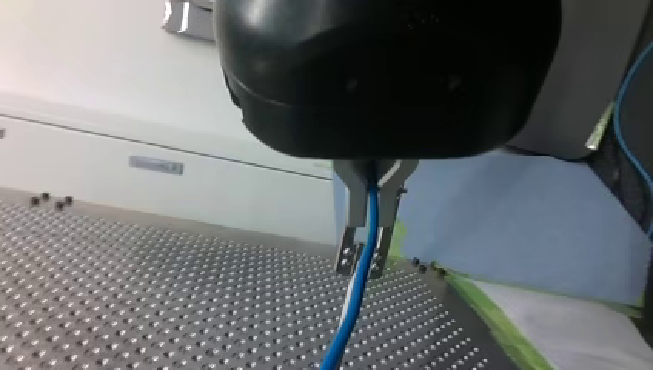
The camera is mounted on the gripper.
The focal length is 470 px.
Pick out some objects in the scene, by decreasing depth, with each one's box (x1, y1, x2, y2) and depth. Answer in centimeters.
blue sheet: [399, 151, 651, 305], 97.2 cm
green tape: [388, 217, 407, 259], 72.2 cm
green tape: [447, 274, 553, 370], 52.4 cm

